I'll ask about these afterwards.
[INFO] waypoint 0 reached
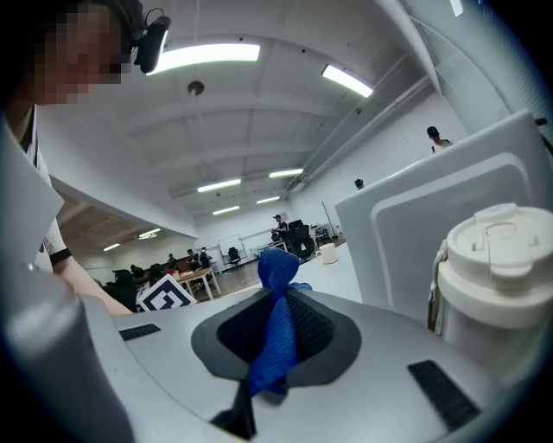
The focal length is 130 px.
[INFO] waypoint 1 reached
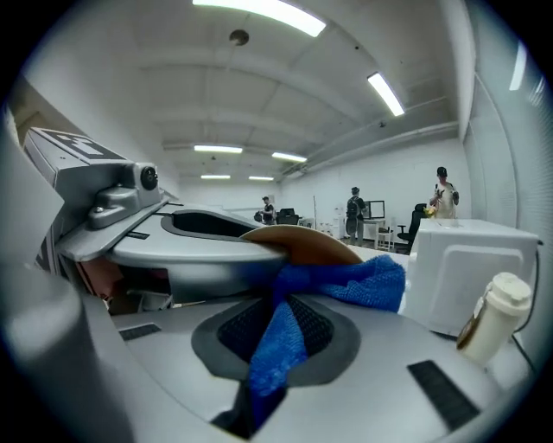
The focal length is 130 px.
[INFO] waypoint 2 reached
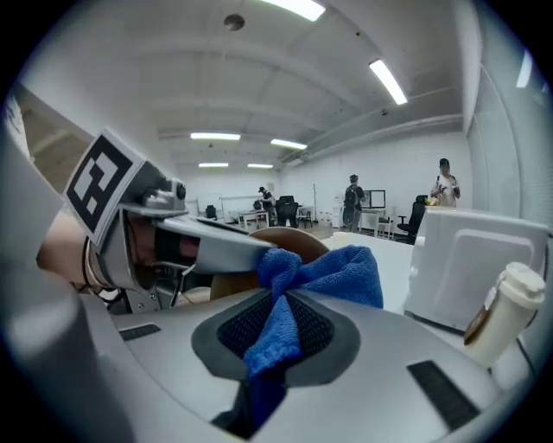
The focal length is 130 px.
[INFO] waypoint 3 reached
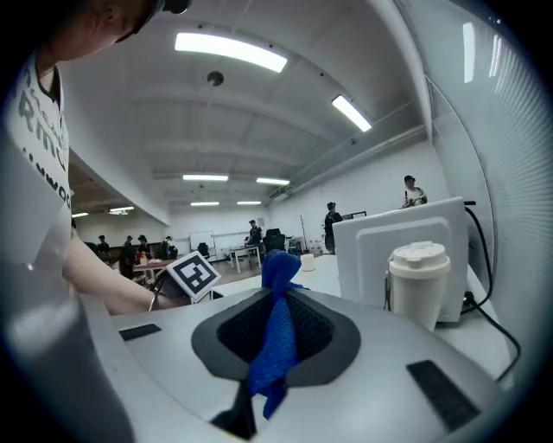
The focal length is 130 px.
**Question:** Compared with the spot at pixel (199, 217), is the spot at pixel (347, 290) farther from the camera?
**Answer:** No.

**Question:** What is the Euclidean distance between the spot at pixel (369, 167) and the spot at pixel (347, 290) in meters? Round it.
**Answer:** Roughly 3.9 m.

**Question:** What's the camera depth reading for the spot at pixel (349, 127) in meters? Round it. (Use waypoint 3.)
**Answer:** Roughly 2.8 m.

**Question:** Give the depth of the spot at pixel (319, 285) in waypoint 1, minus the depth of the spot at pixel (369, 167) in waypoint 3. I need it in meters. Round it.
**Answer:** -2.9 m.

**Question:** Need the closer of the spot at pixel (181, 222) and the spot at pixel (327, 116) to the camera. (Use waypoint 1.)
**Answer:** The spot at pixel (181, 222).

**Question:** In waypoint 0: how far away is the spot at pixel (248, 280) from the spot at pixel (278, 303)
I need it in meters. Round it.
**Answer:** Roughly 3.8 m.

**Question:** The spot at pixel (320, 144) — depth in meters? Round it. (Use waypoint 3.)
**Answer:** Roughly 3.5 m.

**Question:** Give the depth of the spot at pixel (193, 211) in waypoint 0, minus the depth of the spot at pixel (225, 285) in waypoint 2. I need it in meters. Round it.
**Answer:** 4.8 m.

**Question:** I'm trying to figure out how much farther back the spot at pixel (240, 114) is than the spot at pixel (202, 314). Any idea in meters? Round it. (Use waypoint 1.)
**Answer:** Roughly 2.4 m.

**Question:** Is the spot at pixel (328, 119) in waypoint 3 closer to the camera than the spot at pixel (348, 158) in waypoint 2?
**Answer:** Yes.

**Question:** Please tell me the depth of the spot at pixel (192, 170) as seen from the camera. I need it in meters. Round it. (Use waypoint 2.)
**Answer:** Roughly 4.7 m.

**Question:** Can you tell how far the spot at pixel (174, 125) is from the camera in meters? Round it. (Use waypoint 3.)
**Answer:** Roughly 1.9 m.

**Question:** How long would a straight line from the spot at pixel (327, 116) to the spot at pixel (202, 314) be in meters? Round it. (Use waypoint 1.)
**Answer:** Roughly 4.0 m.

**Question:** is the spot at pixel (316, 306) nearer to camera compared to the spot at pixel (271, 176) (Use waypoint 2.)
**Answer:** Yes.

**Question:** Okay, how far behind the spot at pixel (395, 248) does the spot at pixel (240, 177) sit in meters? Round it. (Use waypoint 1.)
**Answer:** Roughly 3.1 m.

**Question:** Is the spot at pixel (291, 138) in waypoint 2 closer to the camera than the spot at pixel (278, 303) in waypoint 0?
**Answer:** No.

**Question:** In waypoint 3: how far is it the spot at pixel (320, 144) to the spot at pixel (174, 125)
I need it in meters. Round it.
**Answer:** Roughly 3.8 m.

